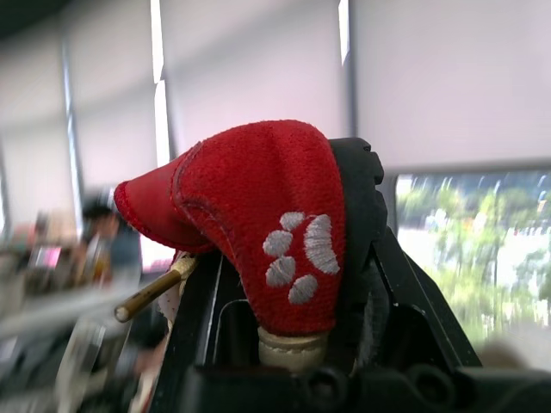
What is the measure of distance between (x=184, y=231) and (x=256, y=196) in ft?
0.07

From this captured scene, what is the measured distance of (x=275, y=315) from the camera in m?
0.06

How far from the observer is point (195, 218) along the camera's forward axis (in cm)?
6.3

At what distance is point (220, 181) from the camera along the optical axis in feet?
0.20

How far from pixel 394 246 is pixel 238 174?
0.04m

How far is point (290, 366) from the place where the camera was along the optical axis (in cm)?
6.1

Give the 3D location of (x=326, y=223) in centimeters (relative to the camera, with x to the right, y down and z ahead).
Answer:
(0.9, 0.3, 6.1)

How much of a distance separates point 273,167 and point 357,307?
3.1 centimetres

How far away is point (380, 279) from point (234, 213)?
0.03m

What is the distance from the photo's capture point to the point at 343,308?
0.06m

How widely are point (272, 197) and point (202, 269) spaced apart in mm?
21

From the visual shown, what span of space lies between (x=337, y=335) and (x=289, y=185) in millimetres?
30

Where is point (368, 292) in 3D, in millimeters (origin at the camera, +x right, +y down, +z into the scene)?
(17, 16, 64)

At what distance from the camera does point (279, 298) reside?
0.192 ft

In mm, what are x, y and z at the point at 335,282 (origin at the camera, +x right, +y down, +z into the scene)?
(10, 14, 61)

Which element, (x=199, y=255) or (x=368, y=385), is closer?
(x=368, y=385)

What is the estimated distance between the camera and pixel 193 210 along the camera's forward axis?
0.06 m

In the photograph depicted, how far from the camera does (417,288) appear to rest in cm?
6.2

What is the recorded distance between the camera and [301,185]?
6.2 centimetres
